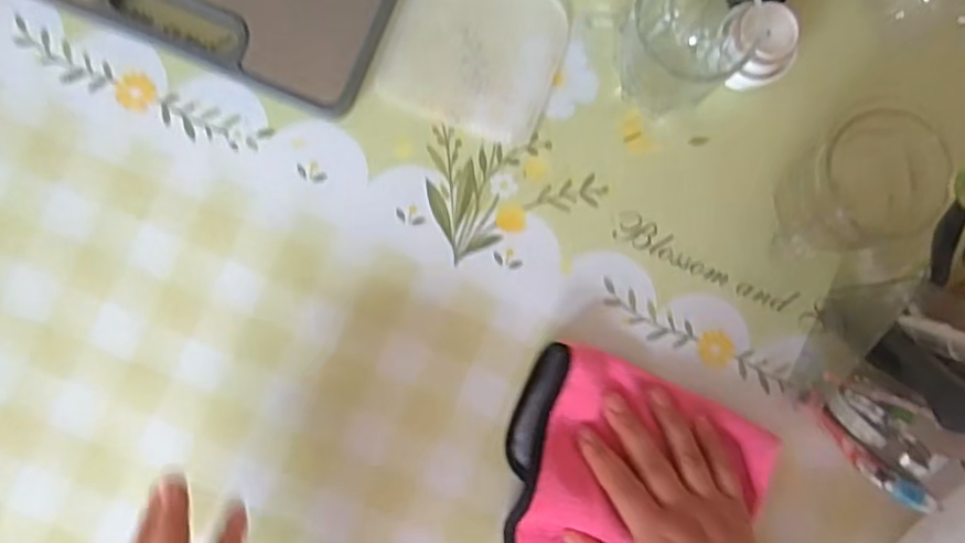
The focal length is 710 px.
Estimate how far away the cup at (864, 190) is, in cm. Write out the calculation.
Edges: (779, 184), (950, 184)
Actual span ~ 10.9 cm
Span in pixels = 950 - 779 = 171 px
Distance from the camera = focal length * actual span / span in pixels = 710 * 10.9 / 171 = 45.3 cm
